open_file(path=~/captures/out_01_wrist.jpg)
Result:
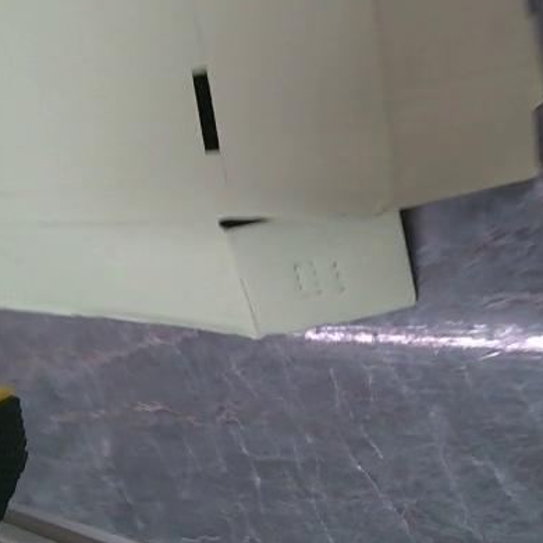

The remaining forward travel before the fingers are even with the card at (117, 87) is 7.8 cm.
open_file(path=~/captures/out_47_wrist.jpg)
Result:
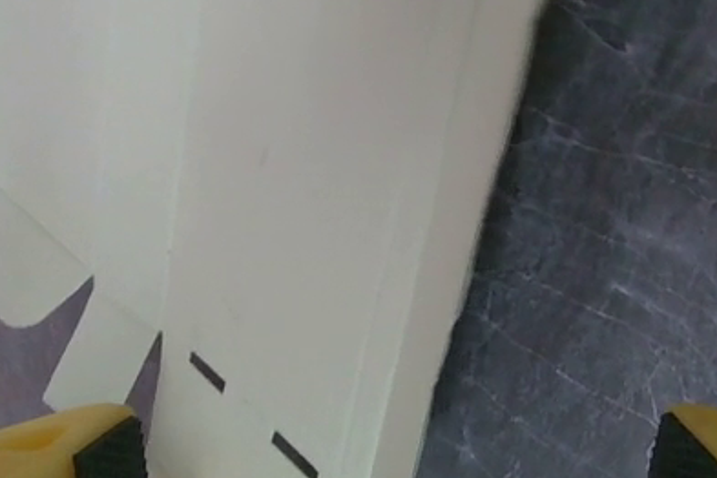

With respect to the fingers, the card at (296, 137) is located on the left.
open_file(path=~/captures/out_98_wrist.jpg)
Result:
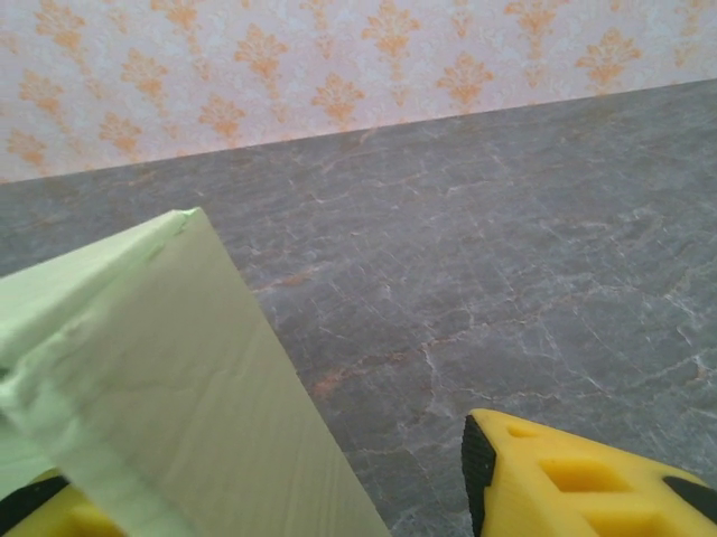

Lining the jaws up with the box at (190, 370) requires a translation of 2.5 cm to the left and 3.2 cm up.
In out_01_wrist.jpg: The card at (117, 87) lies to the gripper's left.
